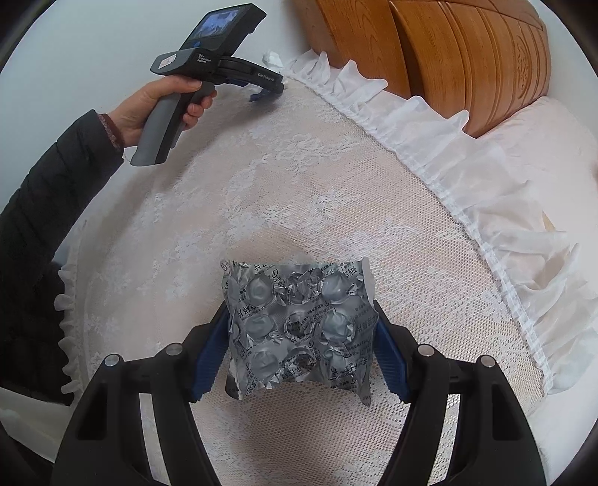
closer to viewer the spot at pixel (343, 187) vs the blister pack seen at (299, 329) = blister pack seen at (299, 329)
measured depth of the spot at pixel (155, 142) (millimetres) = 186
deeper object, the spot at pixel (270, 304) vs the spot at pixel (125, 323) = spot at pixel (125, 323)
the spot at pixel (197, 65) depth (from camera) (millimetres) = 151
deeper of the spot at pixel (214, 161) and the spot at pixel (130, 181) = spot at pixel (130, 181)
